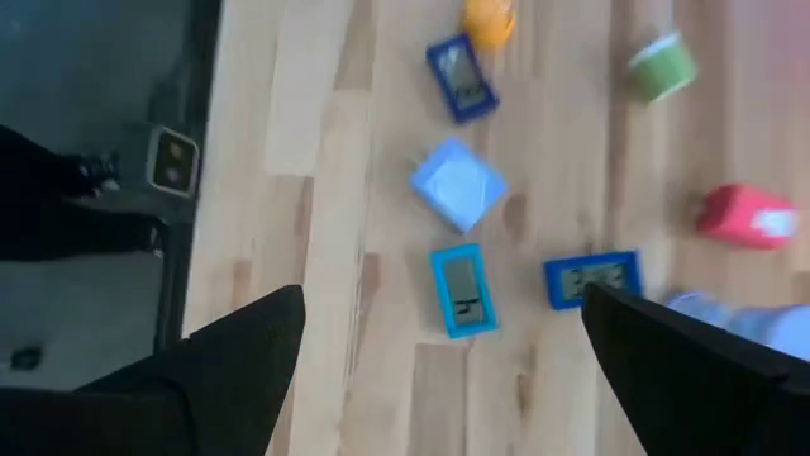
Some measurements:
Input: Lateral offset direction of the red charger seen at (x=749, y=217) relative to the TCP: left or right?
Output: My answer: right.
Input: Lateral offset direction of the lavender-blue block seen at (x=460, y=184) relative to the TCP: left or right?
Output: My answer: right.
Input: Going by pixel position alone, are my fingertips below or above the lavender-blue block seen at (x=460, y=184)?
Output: The fingertips appear below the lavender-blue block seen at (x=460, y=184) in the image.
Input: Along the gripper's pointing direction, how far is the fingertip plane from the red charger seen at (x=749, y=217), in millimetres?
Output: 152 millimetres along the approach axis.
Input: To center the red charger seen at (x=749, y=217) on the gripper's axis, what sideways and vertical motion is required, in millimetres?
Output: Shift 206 millimetres to the right and 30 millimetres down.
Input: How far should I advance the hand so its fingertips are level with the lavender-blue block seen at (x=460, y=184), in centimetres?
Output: Roughly 18.2 centimetres.
